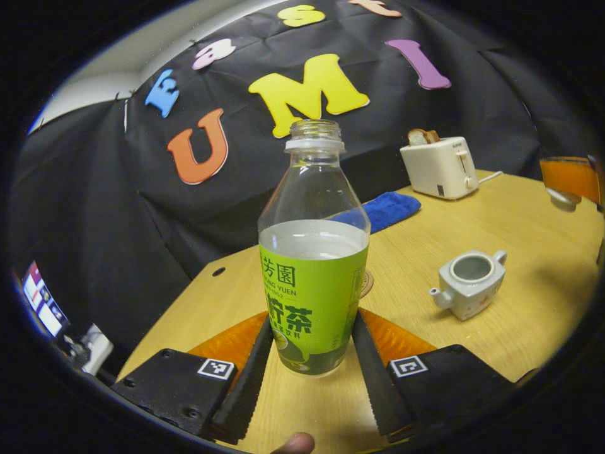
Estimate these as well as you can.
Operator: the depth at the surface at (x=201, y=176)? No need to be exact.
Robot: 676 millimetres.
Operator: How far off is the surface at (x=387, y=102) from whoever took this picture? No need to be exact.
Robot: 484 millimetres.
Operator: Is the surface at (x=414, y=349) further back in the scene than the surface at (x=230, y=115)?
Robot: Nope.
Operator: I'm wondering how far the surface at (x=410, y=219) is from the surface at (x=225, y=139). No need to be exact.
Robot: 653 millimetres.
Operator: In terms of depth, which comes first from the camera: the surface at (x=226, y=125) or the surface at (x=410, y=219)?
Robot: The surface at (x=410, y=219).
